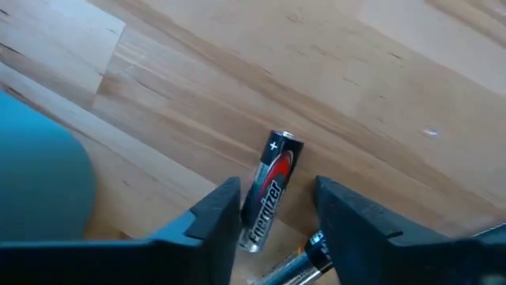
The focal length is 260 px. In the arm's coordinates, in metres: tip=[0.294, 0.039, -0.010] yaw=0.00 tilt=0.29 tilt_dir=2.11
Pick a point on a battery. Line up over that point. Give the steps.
Battery: pixel (267, 192)
Where the gripper would land: (282, 186)
Offset right in the image ≈ -0.005 m
Offset up in the image ≈ -0.001 m
Image right, in the arm's axes = (cos(yaw), sin(yaw)) = (cos(0.00), sin(0.00)) = (1.000, 0.000)
Image up, in the arm's axes = (-sin(yaw), cos(yaw)) = (0.000, 1.000)
Move = offset right × image right + offset up × image up = -0.005 × (1.000, 0.000) + (-0.001) × (0.000, 1.000) = (-0.005, -0.001) m
Target = tip + move = (0.294, 0.039) + (-0.005, -0.001) = (0.289, 0.038) m
Distance to move = √((-0.005)² + (-0.001)²) = 0.005 m
Lined up before moving (within 0.02 m)? 0.005 < 0.02, so yes
